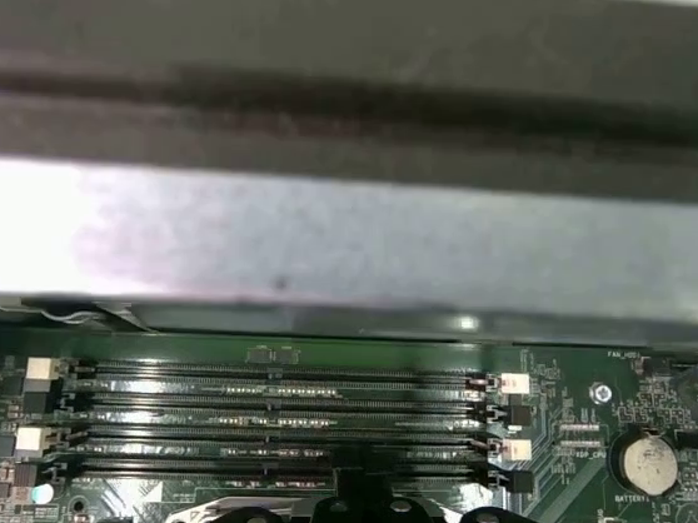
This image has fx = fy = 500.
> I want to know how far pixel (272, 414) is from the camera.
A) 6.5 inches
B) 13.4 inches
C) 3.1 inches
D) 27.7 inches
A) 6.5 inches
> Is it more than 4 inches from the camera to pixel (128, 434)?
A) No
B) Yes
B) Yes
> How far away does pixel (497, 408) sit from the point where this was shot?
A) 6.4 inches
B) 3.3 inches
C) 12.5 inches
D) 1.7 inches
A) 6.4 inches
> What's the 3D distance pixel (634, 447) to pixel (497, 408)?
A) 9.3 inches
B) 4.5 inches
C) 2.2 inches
C) 2.2 inches
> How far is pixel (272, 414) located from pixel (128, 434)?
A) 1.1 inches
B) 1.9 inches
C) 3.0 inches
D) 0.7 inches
B) 1.9 inches
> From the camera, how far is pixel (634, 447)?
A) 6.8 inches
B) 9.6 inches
A) 6.8 inches
